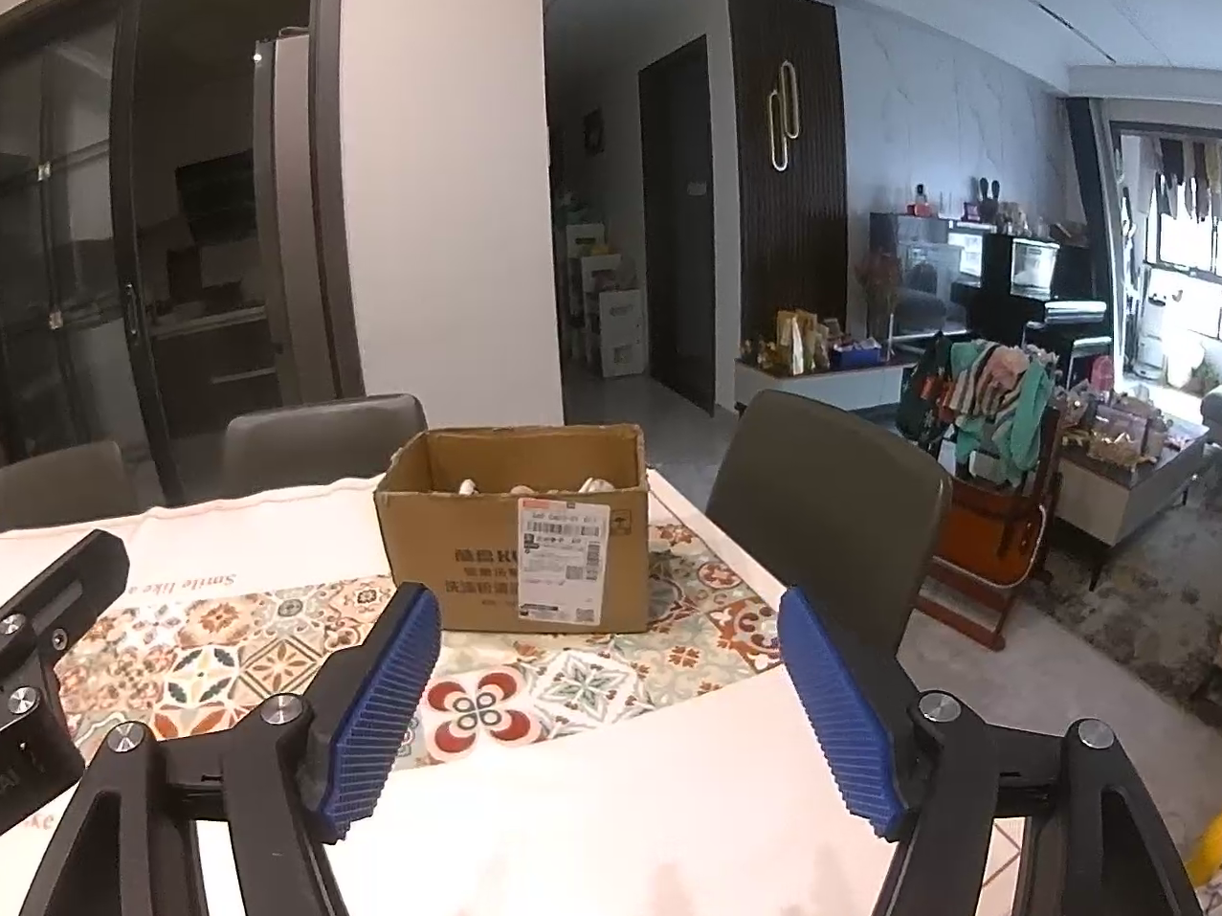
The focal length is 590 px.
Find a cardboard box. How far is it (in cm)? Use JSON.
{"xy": [453, 543], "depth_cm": 47.7}
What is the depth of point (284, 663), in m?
0.461
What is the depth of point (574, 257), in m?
4.094
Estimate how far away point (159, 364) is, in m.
2.848
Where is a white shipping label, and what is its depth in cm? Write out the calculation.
Location: (564, 539)
Edge pixels: (518, 558), (605, 565)
Size in the image = sqrt((605 - 518)^2 + (565 - 558)^2) = 87 px
Real size: about 7.2 cm
Distance from the camera = focal length * real size / size in the image = 590 * 7.2 / 87 = 48.8 cm
